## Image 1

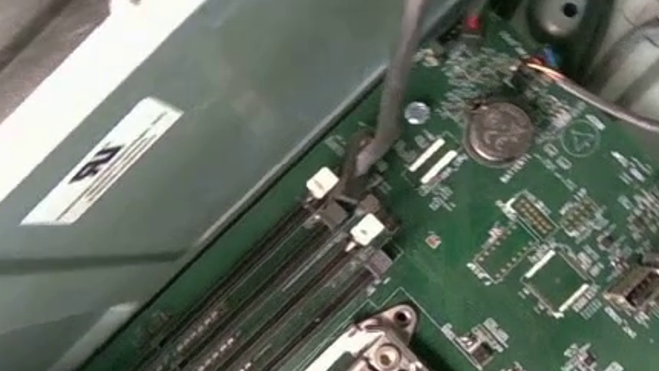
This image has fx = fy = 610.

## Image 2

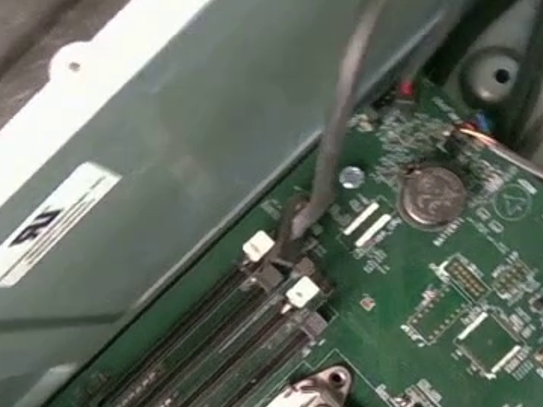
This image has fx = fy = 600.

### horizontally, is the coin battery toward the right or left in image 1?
Right

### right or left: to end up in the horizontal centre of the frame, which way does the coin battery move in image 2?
Left

